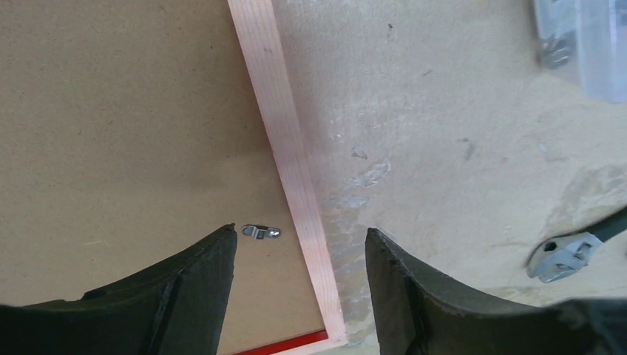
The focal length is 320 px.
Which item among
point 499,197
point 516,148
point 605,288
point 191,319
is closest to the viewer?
point 191,319

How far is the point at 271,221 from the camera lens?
0.622ft

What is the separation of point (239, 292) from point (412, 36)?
0.612 feet

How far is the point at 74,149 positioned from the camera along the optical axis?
14.4 centimetres

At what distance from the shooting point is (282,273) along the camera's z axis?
0.213 m

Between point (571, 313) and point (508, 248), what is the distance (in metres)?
0.262

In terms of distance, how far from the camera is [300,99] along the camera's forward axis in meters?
0.158

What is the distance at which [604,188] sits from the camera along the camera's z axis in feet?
0.787

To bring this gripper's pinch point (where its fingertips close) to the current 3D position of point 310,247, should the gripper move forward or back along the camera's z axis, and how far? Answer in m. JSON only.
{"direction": "forward", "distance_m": 0.045}

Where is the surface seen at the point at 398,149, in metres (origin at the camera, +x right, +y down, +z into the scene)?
(0.047, -0.018, 0.185)

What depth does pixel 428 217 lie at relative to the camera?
0.221 meters

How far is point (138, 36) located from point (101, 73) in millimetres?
23

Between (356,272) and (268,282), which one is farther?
(356,272)

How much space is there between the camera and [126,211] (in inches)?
6.56

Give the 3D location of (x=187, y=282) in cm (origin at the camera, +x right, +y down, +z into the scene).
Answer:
(-3.7, 2.9, 8.9)

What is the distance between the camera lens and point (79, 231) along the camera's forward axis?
0.549 feet

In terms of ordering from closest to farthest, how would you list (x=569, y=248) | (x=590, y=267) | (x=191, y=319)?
(x=191, y=319) < (x=569, y=248) < (x=590, y=267)

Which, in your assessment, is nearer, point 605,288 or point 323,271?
point 323,271

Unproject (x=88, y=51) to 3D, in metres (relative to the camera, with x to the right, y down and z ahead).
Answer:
(-0.092, -0.051, 0.125)

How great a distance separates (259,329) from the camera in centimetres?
24.1

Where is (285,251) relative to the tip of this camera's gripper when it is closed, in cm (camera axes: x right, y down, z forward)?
(-1.3, 2.1, 5.5)

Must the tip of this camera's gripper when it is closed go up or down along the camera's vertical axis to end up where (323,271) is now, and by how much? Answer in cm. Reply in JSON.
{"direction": "down", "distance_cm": 3.5}

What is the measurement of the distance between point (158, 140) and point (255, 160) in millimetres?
47

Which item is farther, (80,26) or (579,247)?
(579,247)

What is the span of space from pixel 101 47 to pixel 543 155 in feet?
0.830

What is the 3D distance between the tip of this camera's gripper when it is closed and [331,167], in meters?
0.050

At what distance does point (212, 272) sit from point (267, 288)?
0.115 m
